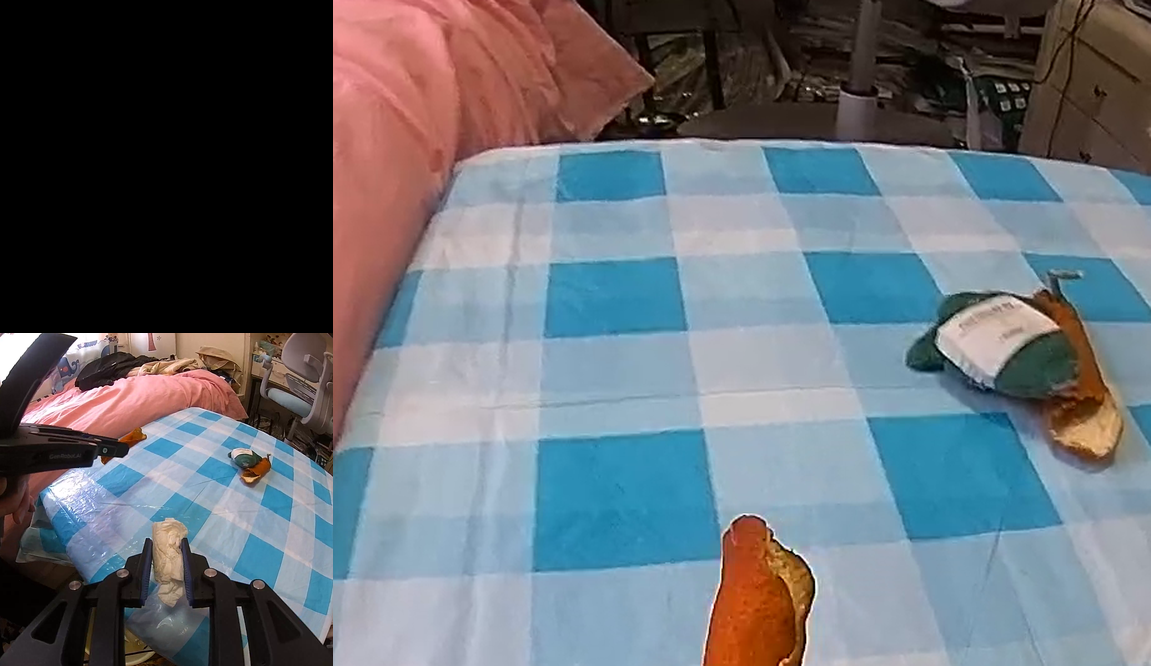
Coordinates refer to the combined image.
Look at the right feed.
Camera-to-tabletop at pixel (991,505) range? Measure in m. Roughly is fine. Just the number. 0.24
Compute the depth of point (698,660) in camera coordinates. Measure in m. Roughly is fine. Just the number. 0.19
Estimate how far from the lens point (687,385) is. Measure in m. Roughly is fine. Just the number. 0.28
Is point (738,170) more distant from the camera than 0.7m? Answer yes or no. No
Between point (791,66) and point (516,19), which is further from where the shot was taken? point (791,66)
